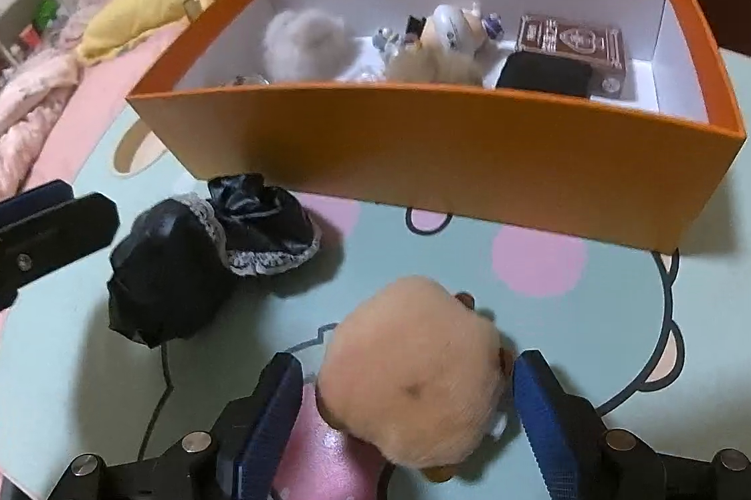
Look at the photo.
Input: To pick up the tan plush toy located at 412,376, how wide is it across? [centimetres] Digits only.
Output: 5.4
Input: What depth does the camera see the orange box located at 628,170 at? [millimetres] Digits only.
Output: 113
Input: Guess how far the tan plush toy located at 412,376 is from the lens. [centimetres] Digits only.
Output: 11.4
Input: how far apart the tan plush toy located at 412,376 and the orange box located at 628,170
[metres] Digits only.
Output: 0.090
